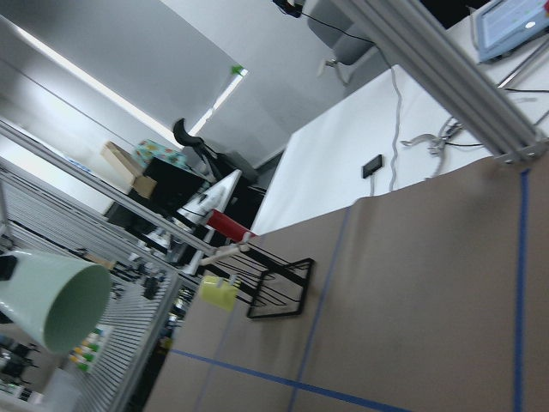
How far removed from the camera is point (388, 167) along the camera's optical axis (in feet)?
3.491

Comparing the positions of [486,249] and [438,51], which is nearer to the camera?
[438,51]

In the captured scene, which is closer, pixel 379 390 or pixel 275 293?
pixel 379 390

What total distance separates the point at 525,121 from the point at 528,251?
17.8 centimetres

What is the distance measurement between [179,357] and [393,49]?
1.136 m

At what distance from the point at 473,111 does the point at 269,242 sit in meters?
0.741

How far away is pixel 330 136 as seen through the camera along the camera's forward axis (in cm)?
150.0

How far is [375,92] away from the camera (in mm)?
1386

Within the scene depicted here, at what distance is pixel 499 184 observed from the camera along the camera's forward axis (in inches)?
23.25

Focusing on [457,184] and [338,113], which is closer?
[457,184]

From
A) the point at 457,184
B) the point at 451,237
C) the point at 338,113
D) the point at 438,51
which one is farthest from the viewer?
the point at 338,113

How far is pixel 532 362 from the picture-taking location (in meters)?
0.426

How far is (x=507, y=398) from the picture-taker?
1.399 ft

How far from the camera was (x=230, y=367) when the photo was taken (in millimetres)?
969

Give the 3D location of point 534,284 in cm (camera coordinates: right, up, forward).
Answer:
(30.9, -9.5, 46.9)

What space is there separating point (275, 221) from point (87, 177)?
69.3cm

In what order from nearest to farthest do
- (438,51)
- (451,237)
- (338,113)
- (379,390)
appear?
(438,51), (379,390), (451,237), (338,113)

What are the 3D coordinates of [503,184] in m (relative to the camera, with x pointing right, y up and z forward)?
(0.339, 0.030, 0.586)

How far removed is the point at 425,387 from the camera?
0.514m

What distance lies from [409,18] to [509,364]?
1.347 feet

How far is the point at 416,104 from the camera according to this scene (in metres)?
1.118

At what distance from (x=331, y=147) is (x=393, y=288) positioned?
2.825 feet

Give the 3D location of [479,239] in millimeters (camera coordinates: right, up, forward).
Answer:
(295, -50, 569)
